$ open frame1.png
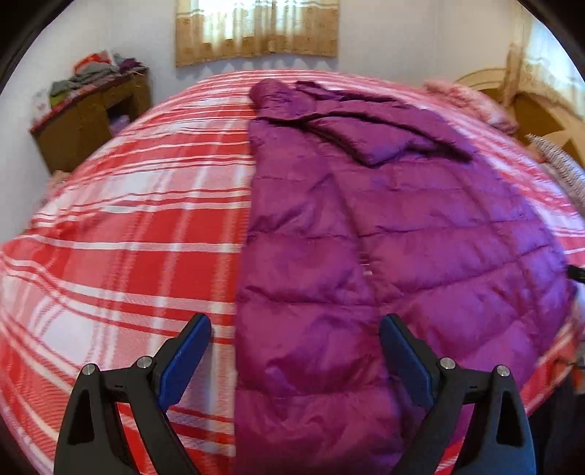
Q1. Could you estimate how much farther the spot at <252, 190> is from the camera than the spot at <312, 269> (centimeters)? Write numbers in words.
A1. Five centimetres

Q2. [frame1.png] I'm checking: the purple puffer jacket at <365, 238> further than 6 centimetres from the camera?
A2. Yes

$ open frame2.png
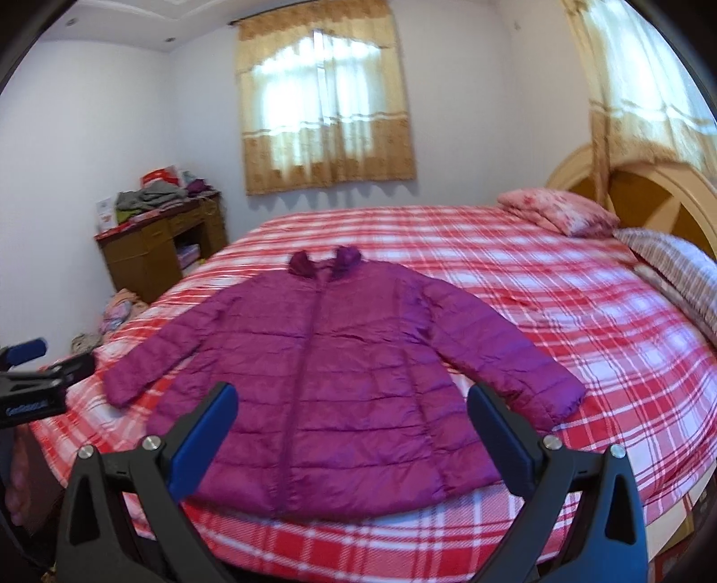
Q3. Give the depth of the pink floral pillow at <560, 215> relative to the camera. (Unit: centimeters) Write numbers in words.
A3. Eighty-six centimetres

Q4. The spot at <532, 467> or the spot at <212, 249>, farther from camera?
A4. The spot at <212, 249>

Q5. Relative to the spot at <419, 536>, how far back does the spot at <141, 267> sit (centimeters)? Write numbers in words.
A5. One hundred twenty-eight centimetres

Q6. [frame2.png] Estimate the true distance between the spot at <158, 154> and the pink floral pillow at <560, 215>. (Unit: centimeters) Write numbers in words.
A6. Three hundred fourteen centimetres

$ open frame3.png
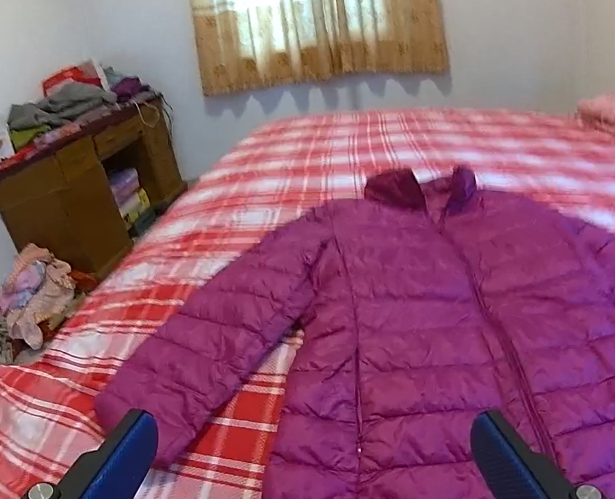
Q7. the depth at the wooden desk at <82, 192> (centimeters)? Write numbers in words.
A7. One hundred fifty-four centimetres

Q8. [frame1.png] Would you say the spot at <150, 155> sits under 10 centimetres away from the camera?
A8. No

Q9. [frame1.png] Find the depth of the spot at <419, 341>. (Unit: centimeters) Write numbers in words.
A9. Eight centimetres

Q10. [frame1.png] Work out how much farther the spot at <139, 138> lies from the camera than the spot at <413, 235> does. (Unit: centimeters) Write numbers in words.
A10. Fourteen centimetres

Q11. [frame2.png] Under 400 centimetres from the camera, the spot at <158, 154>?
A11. Yes

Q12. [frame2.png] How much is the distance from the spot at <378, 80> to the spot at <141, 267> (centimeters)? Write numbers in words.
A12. Two hundred twenty-seven centimetres

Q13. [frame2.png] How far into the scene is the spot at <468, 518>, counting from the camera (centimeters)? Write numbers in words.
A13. Nineteen centimetres

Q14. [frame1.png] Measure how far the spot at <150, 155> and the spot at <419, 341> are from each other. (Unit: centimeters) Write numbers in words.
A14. Thirty-three centimetres

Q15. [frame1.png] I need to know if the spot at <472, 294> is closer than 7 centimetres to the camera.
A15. No

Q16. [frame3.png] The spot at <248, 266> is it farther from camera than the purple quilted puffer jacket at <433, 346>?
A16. Yes

